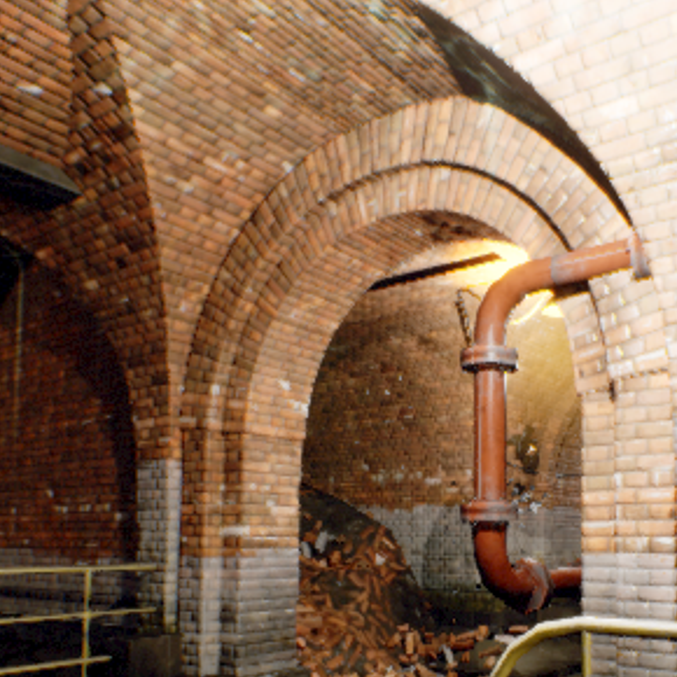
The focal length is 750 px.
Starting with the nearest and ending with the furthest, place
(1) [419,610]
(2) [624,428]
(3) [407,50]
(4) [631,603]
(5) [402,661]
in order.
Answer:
(4) [631,603], (2) [624,428], (3) [407,50], (5) [402,661], (1) [419,610]

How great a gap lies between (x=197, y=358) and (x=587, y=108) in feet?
13.4

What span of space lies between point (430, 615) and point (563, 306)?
7.41m

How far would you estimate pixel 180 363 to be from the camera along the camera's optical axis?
7.07 meters

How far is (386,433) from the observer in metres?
12.0

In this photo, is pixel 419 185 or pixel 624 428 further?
pixel 419 185

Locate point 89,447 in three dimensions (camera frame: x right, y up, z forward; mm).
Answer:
(-2507, -1206, 8228)

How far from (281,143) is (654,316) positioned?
11.3 feet

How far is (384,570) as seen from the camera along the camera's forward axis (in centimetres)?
1119

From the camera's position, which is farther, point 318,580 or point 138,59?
point 318,580

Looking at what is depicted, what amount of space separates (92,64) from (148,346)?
2336 millimetres

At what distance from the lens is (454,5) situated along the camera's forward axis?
4339 millimetres

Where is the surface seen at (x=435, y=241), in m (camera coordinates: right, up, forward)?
(0.84, 0.75, 6.42)

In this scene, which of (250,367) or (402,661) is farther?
(402,661)

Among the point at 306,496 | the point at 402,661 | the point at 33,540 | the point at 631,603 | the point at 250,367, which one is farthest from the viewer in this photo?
the point at 306,496

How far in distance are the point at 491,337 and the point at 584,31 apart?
175 cm

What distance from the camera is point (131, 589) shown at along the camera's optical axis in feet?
23.9

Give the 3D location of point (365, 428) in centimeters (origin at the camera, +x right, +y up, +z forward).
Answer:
(48, -152, 1225)

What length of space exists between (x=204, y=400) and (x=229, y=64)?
266 centimetres

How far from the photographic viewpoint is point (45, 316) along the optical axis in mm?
9311

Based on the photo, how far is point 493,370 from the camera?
479cm

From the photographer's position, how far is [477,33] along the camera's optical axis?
14.3 ft

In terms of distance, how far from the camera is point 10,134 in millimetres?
6339
